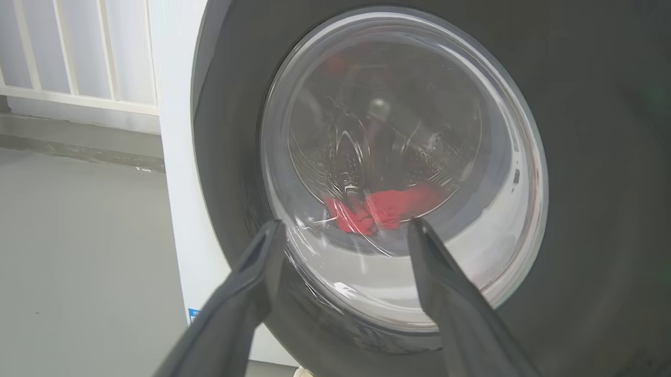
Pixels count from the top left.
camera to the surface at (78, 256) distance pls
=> Depth: 79.0 centimetres.
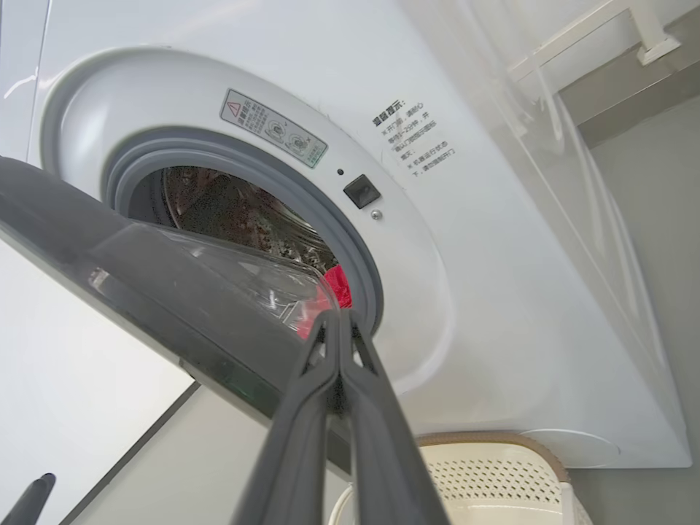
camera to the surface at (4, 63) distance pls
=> Depth: 27.2 centimetres.
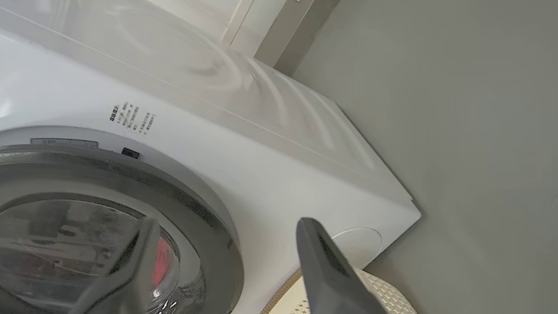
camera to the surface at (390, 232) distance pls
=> Depth: 56.5 centimetres.
